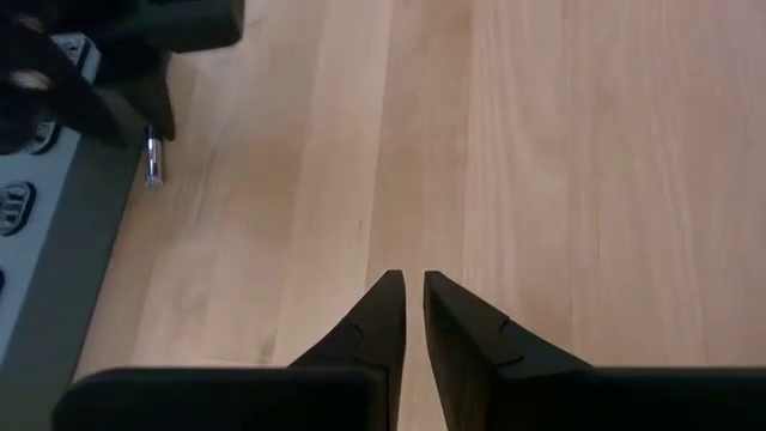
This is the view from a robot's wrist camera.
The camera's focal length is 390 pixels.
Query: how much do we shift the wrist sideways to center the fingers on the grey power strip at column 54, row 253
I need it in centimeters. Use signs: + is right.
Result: -19.7
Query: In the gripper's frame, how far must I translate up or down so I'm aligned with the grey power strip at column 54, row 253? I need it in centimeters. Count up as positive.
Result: -3.6
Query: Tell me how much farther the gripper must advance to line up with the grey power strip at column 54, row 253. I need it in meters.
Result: 0.099
